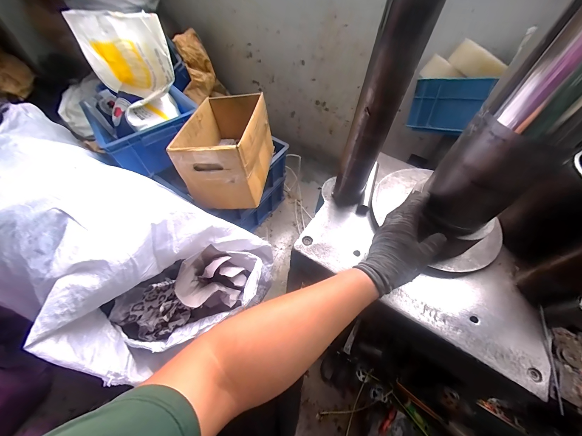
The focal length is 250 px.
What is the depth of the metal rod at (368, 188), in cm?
58.2
